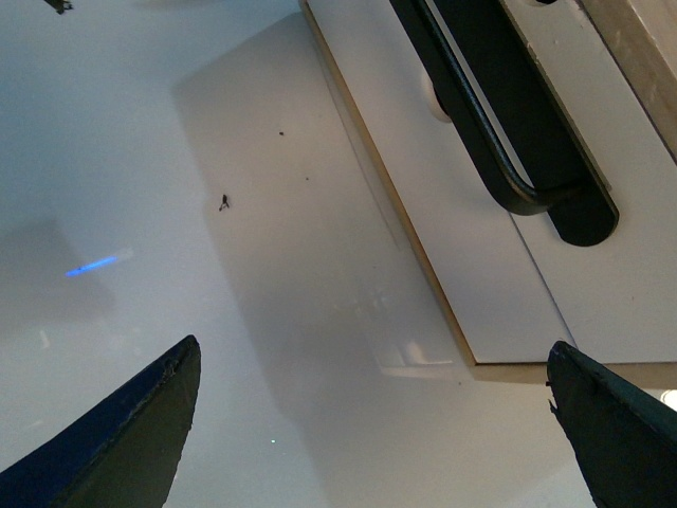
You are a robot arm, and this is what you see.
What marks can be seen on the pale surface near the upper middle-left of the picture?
Small dark specks
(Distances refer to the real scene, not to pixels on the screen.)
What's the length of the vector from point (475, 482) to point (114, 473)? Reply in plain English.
Measured point to point, point (475, 482) and point (114, 473) are 0.305m apart.
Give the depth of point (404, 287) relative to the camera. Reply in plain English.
Looking through the camera, point (404, 287) is about 0.329m away.
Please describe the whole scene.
A white panel with a brownish edge and a black handle sits at an angle over a glossy, pale surface. The surface shows soft shadows and reflections, a few dark specks and a small streak of blue light. Two dark gripper fingers reach in from the bottom corners.
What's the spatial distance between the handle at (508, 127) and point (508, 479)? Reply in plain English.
The estimated distance from point (508, 479) to the handle at (508, 127) is 0.268m.
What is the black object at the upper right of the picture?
It is a black handle attached to a white panel.
